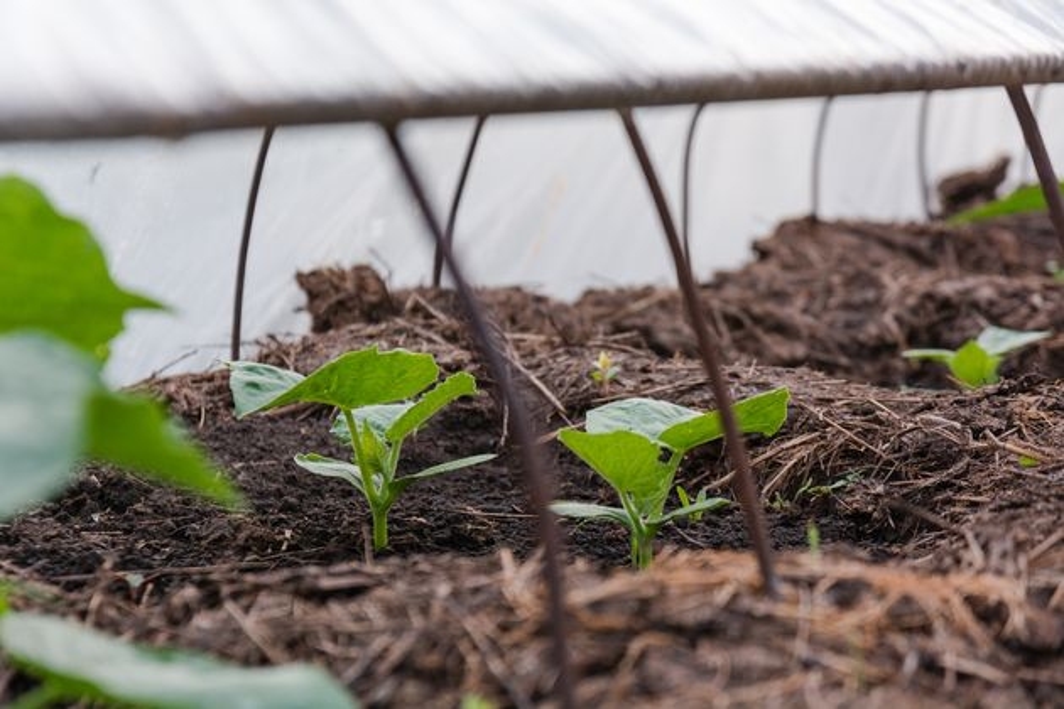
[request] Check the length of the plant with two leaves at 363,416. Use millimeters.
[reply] 173 mm
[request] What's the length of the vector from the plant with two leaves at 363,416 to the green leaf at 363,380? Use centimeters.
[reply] 9.7 cm
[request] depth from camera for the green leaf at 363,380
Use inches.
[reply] 55.4 in
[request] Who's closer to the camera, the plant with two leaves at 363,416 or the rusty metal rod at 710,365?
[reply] the rusty metal rod
